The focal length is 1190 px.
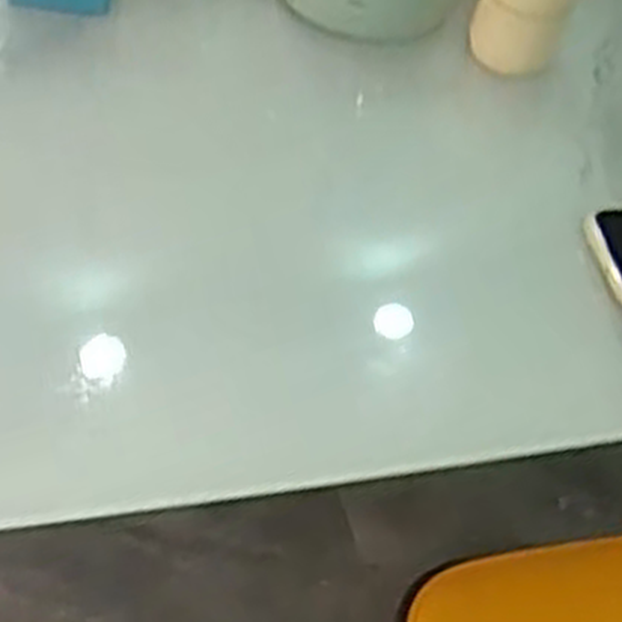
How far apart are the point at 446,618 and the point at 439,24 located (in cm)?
43.0

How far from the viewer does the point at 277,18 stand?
908mm

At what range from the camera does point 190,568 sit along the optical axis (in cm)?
141.4

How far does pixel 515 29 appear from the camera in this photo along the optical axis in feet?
2.681

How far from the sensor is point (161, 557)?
1.408m

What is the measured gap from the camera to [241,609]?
1.418 meters

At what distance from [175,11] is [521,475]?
80.3cm

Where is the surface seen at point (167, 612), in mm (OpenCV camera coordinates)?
(-168, 352, 1406)

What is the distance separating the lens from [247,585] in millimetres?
1422

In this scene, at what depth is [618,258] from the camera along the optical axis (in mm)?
725

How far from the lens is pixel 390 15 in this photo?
797 millimetres

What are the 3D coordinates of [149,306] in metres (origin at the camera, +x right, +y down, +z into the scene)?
(-0.218, -0.006, 1.603)

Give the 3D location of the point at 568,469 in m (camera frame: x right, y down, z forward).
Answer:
(0.316, 0.194, 1.508)

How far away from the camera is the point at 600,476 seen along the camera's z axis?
1526 millimetres
